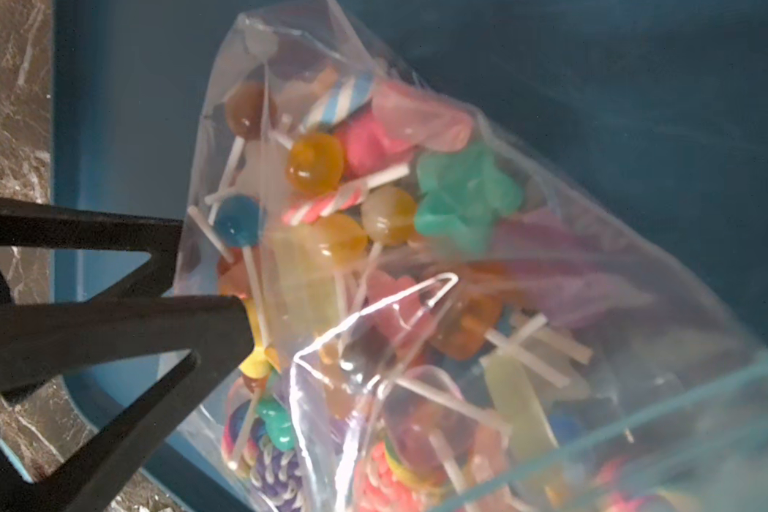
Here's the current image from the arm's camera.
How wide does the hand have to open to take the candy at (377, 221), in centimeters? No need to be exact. 1 cm
